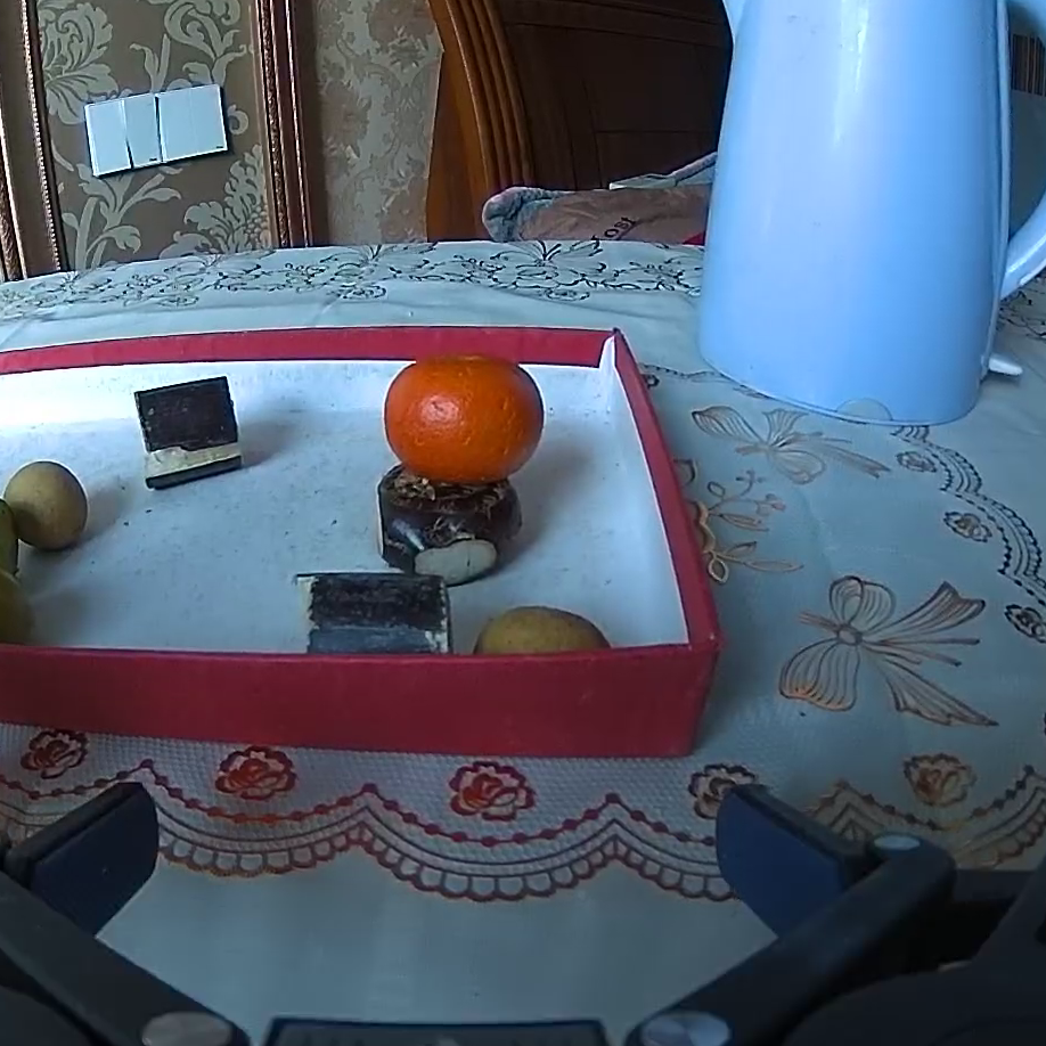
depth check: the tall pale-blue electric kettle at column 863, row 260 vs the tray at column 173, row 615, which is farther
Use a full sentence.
When the tall pale-blue electric kettle at column 863, row 260 and the tray at column 173, row 615 are compared by camera distance, the farther is the tall pale-blue electric kettle.
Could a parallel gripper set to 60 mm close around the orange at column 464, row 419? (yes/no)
Yes
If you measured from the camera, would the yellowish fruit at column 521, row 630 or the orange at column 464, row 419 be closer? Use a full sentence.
Of the yellowish fruit at column 521, row 630 and the orange at column 464, row 419, the camera is closer to the yellowish fruit.
